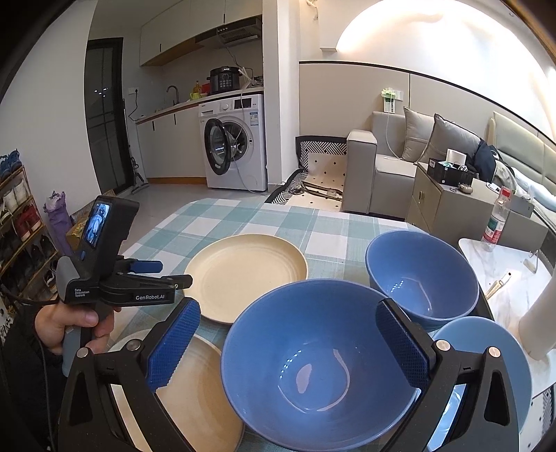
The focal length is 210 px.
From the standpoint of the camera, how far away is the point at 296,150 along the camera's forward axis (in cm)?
192.9

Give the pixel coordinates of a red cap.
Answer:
(506, 192)

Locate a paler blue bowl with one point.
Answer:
(482,334)

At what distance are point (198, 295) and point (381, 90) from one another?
206.7cm

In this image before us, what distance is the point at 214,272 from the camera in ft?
1.146

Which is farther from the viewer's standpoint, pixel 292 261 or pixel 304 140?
pixel 304 140

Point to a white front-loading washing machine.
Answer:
(234, 144)

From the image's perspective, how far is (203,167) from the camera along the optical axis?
194.2 cm

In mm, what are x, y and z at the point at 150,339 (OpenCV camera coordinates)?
(-57, 41, 68)

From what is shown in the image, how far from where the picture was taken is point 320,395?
0.568 ft

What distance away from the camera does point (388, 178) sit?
117.7cm

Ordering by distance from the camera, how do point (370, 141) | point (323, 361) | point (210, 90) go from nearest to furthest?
point (323, 361) → point (370, 141) → point (210, 90)

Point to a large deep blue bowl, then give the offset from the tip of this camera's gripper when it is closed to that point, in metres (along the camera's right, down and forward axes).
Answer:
(320, 362), offset (0.034, 0.097, 0.074)

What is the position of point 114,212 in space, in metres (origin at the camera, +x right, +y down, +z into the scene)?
(-0.159, -0.025, 0.146)

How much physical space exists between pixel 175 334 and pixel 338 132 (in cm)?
209.8

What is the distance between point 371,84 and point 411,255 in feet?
6.257

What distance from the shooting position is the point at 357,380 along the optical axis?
178 millimetres

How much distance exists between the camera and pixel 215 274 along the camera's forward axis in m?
0.345

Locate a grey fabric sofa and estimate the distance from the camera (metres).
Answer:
(389,167), 1.256 metres

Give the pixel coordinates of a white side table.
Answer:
(500, 275)

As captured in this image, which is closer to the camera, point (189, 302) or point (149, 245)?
point (189, 302)

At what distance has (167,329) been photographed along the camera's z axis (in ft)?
0.248

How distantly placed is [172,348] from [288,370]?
0.527 ft
